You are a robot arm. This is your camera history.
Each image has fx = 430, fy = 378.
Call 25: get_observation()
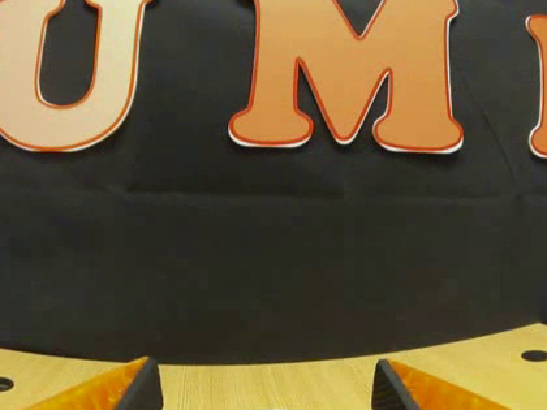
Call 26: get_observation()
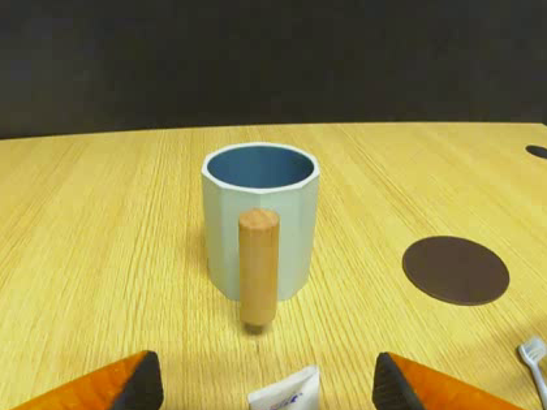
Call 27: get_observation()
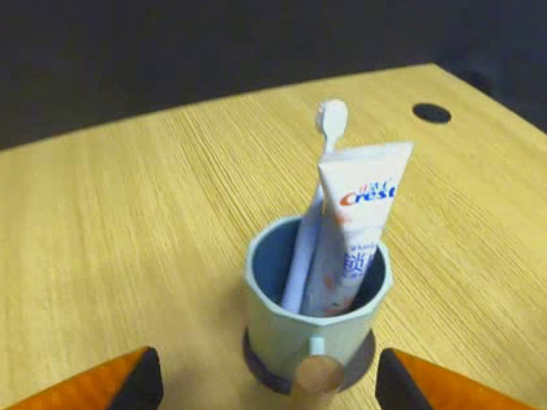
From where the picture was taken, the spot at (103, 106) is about 46.7 cm away.
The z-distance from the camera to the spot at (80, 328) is 32.6 cm.
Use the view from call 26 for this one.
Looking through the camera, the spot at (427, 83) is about 55.8 cm away.
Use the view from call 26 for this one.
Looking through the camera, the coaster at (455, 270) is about 30.8 cm away.
